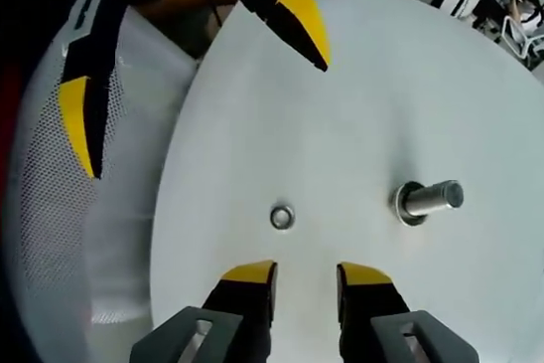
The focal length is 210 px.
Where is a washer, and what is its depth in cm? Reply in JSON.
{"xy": [282, 219], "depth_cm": 15.8}
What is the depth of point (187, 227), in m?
0.156
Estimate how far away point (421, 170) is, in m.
0.169
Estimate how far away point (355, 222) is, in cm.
15.8
